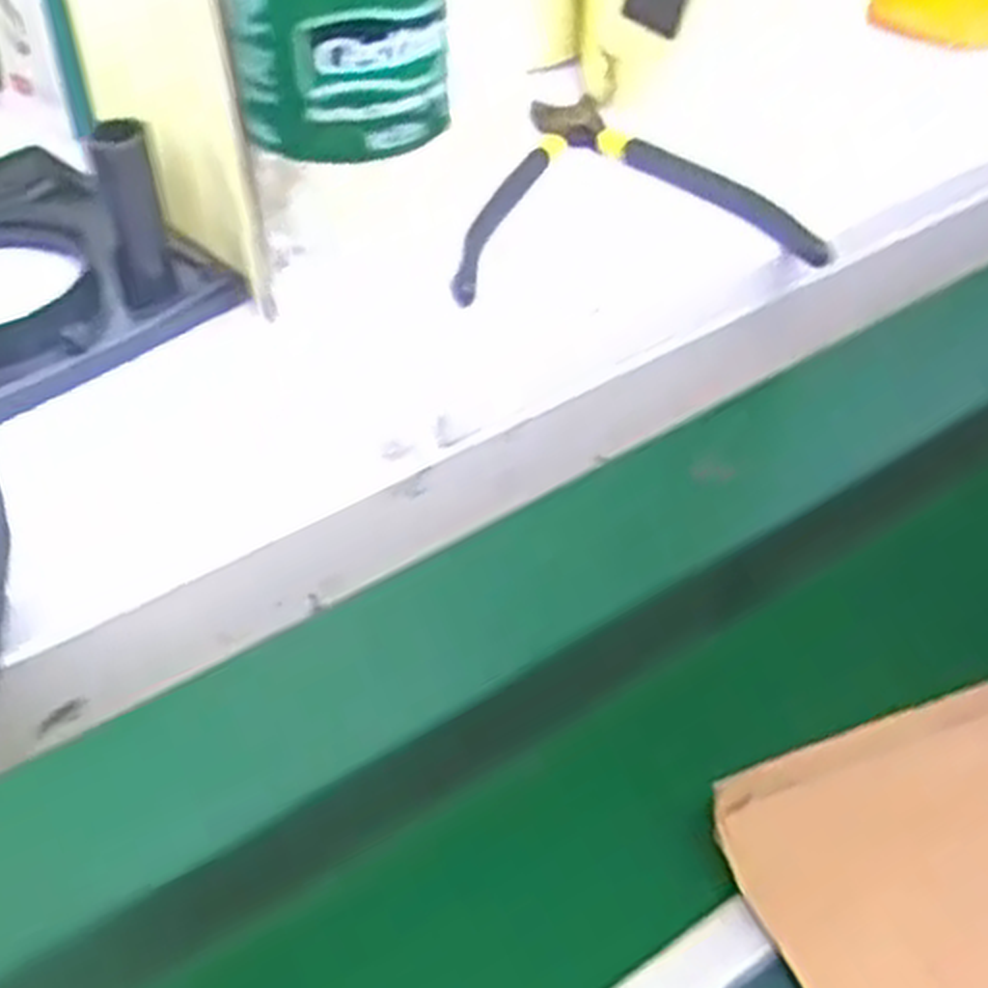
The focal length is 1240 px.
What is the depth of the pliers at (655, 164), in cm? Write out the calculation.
Edges: (450, 295), (835, 253)
Physical size parallel to the image plane: about 14.2 cm
Size in pixels = sqrt((835 - 450)^2 + (295 - 253)^2) = 387 px
Depth = focal length * physical size / size in pixels = 1240 * 14.2 / 387 = 45.5 cm
